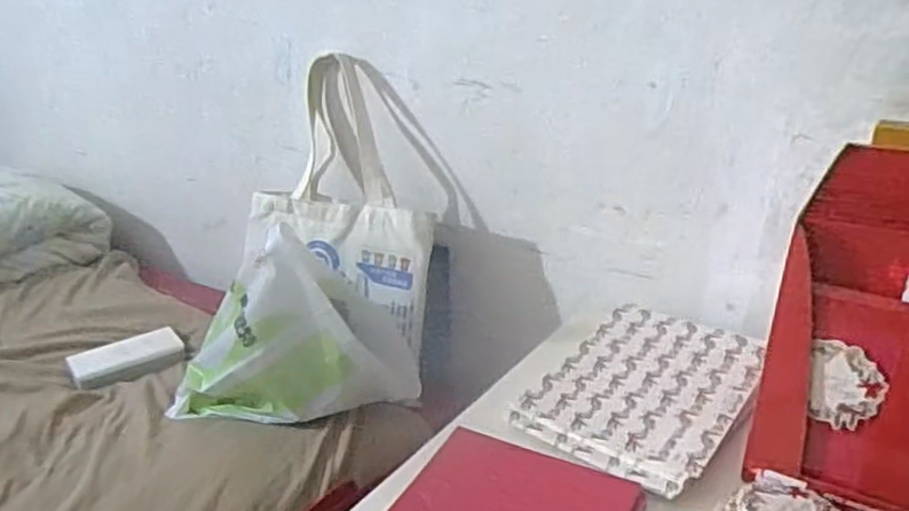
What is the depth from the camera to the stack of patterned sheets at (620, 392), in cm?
75.7
